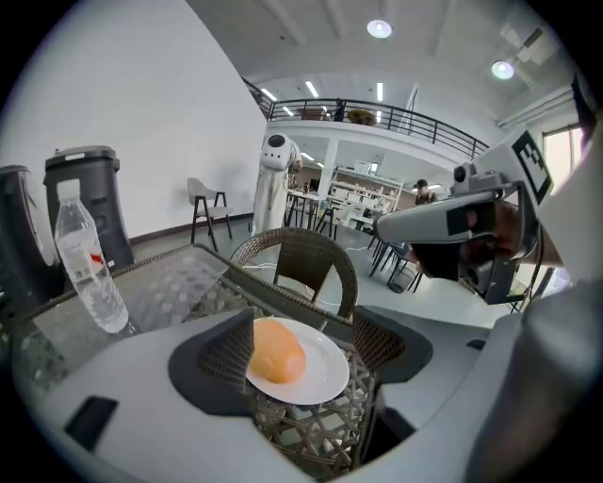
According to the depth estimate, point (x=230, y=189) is 2.20 m from the camera.
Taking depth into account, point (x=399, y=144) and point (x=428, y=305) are 3.44 m apart.
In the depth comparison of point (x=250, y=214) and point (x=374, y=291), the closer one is point (x=374, y=291).
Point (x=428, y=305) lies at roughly 1.30 m from the camera.
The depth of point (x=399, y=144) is 2.63 m.
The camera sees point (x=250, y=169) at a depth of 2.42 m.
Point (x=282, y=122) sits 3.54 m from the camera.
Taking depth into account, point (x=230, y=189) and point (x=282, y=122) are 3.07 m apart.
